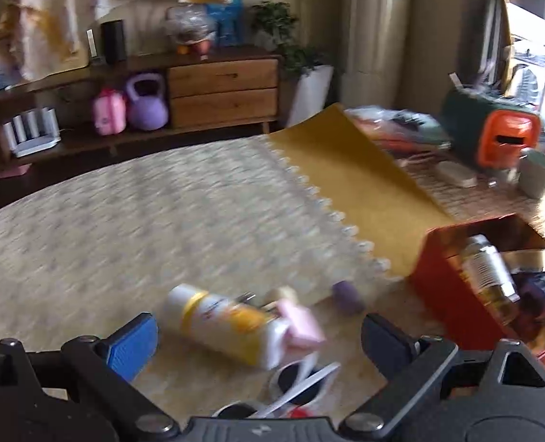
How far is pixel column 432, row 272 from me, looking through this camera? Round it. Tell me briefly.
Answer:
Depth: 14 in.
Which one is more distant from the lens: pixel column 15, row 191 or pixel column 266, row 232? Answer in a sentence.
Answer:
I think pixel column 15, row 191.
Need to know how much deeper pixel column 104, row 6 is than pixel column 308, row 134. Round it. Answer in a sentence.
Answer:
My estimate is 24 in.
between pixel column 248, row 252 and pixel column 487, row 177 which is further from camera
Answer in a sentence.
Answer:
Pixel column 487, row 177 lies farther out.
